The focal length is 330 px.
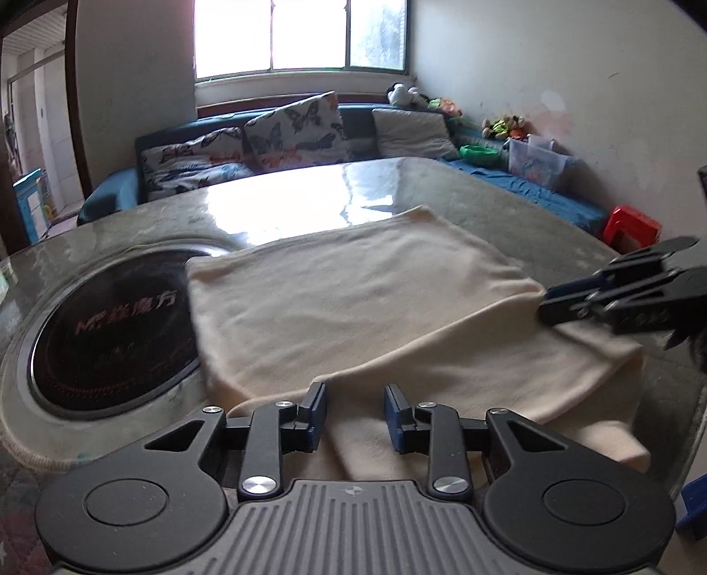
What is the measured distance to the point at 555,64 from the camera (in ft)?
4.307

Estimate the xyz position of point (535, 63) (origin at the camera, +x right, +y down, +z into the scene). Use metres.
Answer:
(1.198, -1.641, 1.431)

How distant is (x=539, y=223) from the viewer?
40.5cm

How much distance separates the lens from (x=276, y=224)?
371 millimetres

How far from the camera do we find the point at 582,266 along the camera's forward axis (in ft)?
1.022

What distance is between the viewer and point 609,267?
0.632 feet

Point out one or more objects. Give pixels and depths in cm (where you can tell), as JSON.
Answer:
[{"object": "plain grey cushion", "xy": [411, 132], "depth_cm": 196.5}, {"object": "round black glass cooktop", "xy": [110, 327]}, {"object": "dark blue sofa", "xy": [132, 185], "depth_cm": 123.3}, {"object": "bright window", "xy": [300, 35]}, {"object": "cream-coloured soft knit garment", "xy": [353, 300], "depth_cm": 24.4}, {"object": "red plastic stool", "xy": [632, 225]}]

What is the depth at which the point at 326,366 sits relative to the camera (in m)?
0.193

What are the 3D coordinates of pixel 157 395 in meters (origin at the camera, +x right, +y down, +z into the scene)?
(-0.124, 0.053, 0.177)

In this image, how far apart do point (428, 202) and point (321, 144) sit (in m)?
1.602

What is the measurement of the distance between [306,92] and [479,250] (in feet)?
8.561

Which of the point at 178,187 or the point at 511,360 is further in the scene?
the point at 178,187

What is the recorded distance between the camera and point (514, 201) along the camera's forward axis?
476 millimetres

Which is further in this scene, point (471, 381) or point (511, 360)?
point (511, 360)

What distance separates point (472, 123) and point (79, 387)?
2.690m

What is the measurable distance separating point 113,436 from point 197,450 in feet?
0.457

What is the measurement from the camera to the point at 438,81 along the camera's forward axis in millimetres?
2257

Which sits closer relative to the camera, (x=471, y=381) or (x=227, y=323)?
(x=471, y=381)
